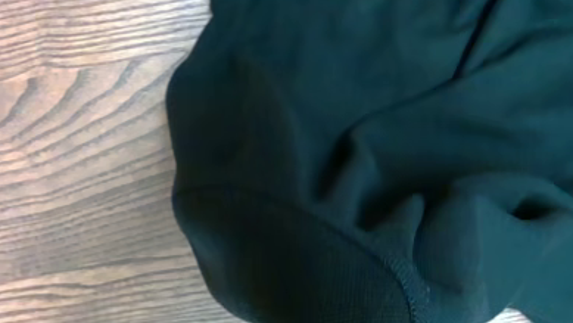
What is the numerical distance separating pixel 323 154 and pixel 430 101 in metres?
0.07

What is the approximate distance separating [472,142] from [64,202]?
25.8 centimetres

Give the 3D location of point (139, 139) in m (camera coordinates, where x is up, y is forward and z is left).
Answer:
(0.013, 0.304, 0.090)

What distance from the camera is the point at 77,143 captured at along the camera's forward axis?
11.97 inches

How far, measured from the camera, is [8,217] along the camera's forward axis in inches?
12.16

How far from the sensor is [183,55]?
0.30m

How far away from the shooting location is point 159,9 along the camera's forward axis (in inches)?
11.64

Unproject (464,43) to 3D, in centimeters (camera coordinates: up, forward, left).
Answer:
(7.3, 29.4, -11.1)

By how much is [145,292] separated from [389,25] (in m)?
0.23

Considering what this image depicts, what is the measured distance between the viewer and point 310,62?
0.968 ft

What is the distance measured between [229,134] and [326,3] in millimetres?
99

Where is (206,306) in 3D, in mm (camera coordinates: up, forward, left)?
(-96, 317, 52)

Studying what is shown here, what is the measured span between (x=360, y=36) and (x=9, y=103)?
8.49 inches

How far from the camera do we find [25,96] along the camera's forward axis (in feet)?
0.99

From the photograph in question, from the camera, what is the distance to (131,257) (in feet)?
1.03

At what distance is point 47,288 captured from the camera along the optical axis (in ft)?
1.03

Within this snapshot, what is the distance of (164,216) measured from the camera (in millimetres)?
310

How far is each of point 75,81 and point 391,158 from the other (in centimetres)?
19.7
